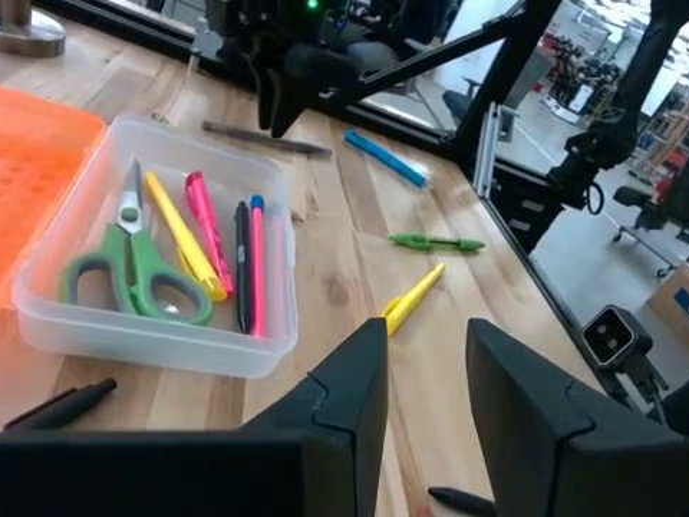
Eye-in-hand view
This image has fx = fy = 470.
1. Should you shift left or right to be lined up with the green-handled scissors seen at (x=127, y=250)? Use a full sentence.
Relative to the end effector, the green-handled scissors seen at (x=127, y=250) falls on the left.
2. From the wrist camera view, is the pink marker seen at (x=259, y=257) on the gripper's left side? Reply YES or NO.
YES
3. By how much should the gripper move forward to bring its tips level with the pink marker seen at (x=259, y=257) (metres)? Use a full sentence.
Projected onto the approach axis, the distance from the fingertips to the pink marker seen at (x=259, y=257) comes to 0.221 m.
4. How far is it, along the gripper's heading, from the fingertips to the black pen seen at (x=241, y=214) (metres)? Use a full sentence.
The axial distance from the jaws to the black pen seen at (x=241, y=214) is 0.263 m.
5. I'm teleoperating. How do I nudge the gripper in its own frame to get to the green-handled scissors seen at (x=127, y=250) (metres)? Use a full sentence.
Move the gripper 0.171 m left, 0.034 m down and 0.169 m forward.
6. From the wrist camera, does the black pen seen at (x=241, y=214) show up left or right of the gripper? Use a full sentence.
With respect to the fingers, the black pen seen at (x=241, y=214) is located on the left.
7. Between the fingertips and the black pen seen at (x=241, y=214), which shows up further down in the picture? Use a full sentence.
The fingertips are further down in the picture.
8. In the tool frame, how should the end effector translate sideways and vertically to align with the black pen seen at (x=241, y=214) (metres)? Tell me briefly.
Move the gripper 0.129 m left and 0.035 m down.
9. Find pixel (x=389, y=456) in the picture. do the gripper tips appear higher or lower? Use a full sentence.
The gripper tips are higher in the picture.
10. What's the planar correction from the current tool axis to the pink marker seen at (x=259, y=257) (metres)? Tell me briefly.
It's 0.107 m left and 0.056 m down.
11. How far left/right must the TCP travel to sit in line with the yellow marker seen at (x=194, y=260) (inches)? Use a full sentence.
Lining my fingers up with the yellow marker seen at (x=194, y=260) takes a sideways move of 5.4 in left.
